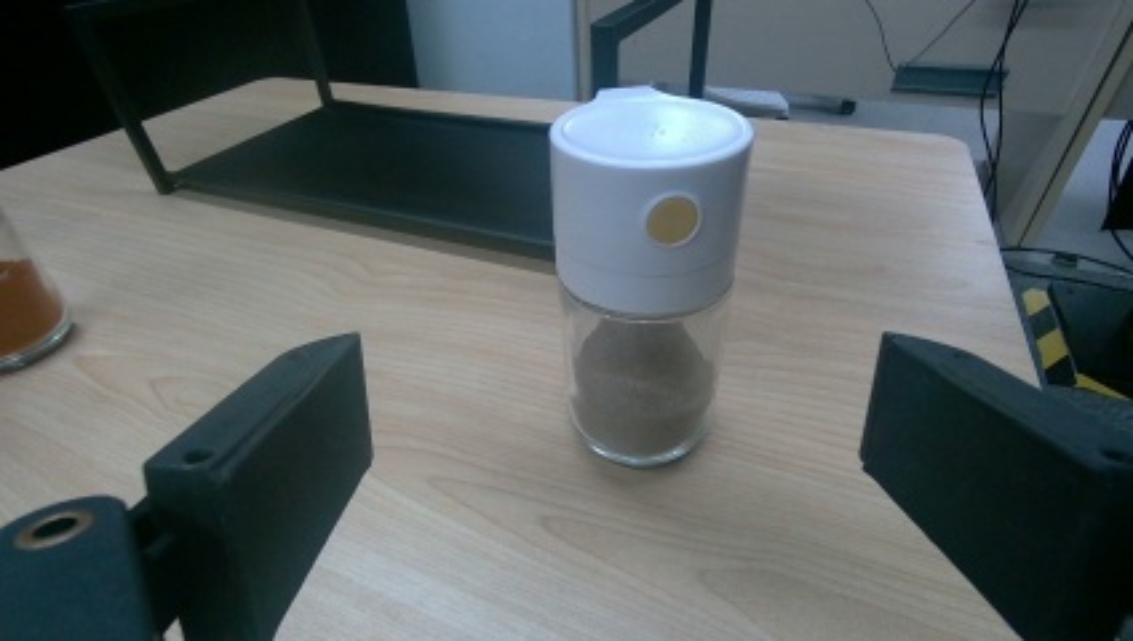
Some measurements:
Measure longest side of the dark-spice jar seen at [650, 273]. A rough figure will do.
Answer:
Around 15 cm, longest side.
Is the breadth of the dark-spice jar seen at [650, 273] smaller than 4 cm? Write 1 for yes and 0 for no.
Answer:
0
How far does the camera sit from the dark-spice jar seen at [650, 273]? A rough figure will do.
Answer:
Roughly 19 cm from the viewpoint.
